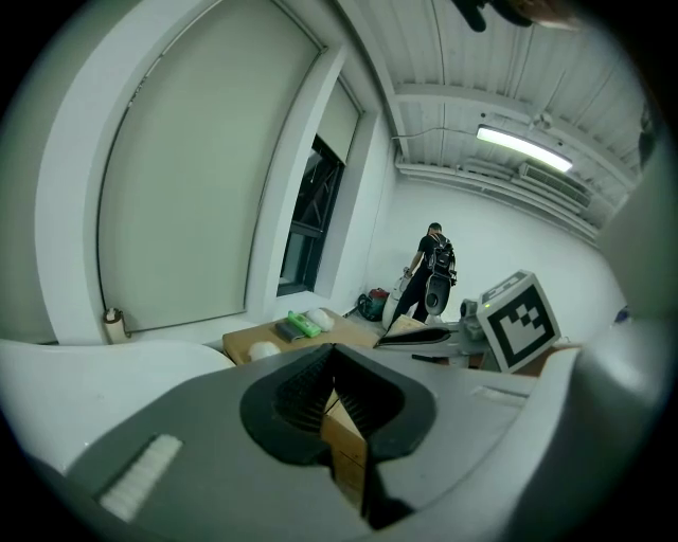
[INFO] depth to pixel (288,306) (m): 1.31
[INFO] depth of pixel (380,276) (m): 2.88
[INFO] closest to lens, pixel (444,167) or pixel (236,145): pixel (236,145)
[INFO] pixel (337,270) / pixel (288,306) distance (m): 0.61
